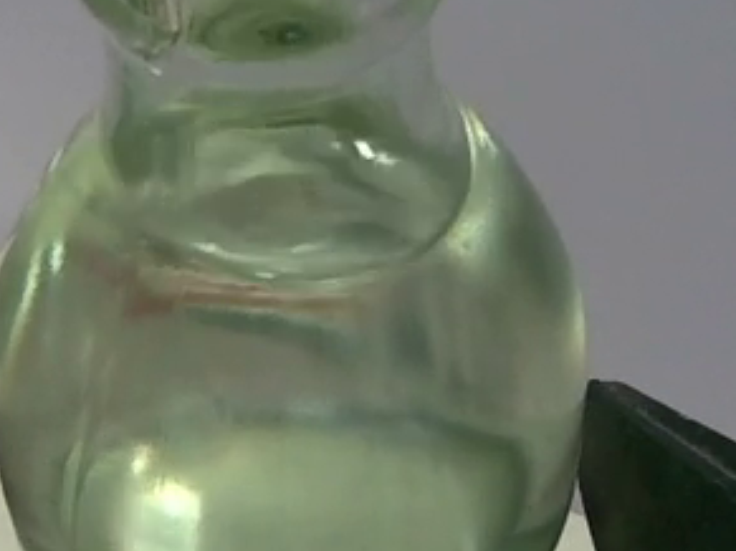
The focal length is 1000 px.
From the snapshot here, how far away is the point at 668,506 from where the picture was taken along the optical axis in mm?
115

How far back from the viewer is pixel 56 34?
481 mm

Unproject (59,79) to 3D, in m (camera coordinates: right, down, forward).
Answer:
(-0.161, -0.102, 0.507)

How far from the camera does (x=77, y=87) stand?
1.648ft

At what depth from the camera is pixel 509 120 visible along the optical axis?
1.267 feet

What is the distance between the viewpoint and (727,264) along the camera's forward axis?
38.5cm

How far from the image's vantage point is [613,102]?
1.179 feet

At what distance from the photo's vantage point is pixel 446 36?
0.373 metres

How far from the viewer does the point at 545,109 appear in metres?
0.376

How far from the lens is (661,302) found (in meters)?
0.413
